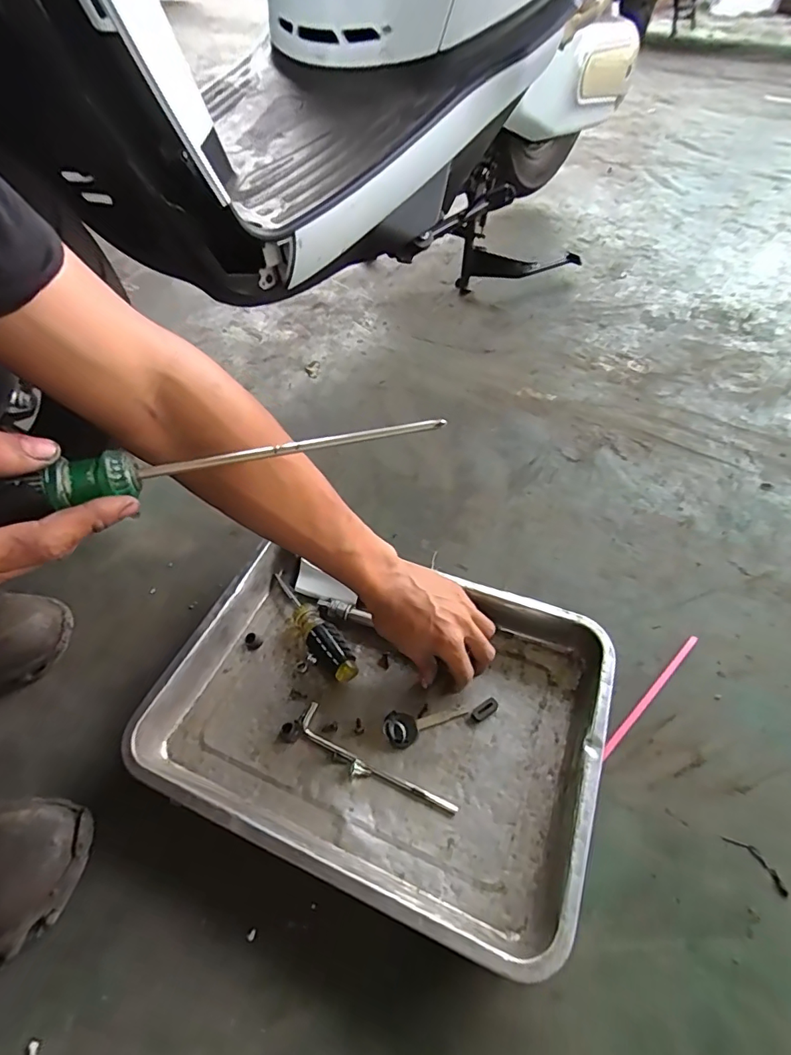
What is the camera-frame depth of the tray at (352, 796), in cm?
46.8
